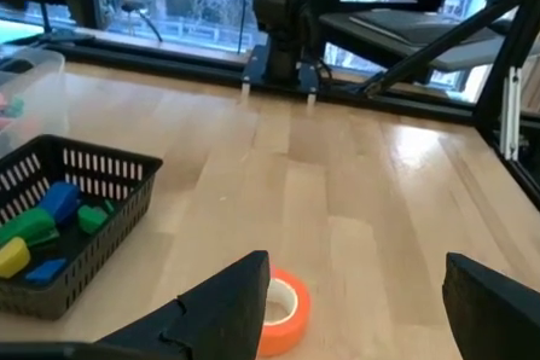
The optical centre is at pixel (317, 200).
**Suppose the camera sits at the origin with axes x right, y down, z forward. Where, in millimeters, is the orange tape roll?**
-24, 90, 269

